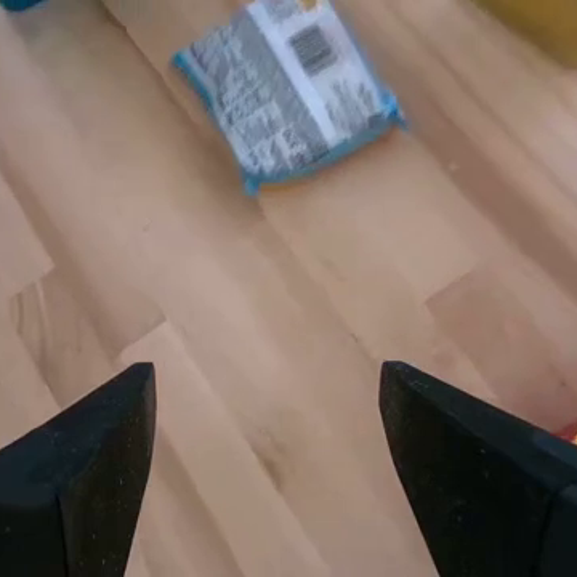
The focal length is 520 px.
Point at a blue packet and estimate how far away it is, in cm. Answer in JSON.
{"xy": [302, 104], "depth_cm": 32.2}
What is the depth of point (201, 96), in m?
0.368
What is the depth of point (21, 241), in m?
0.372
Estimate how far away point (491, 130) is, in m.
0.342
